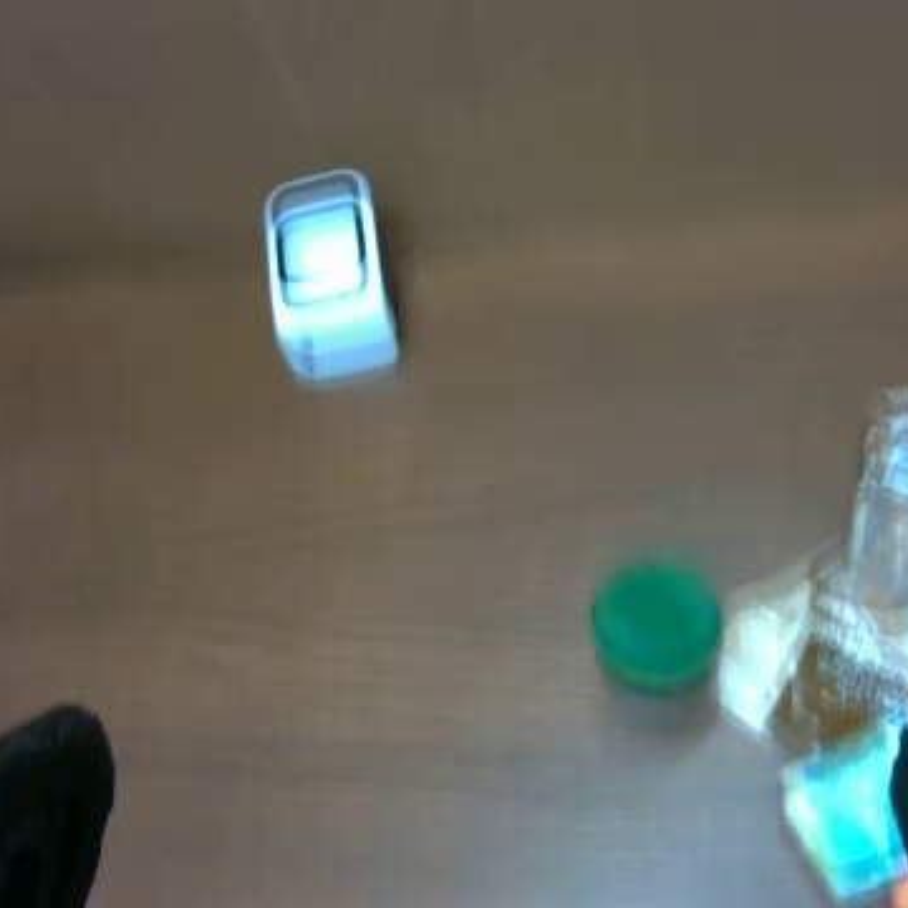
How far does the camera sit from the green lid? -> 40.9 centimeters
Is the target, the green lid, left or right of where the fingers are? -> right
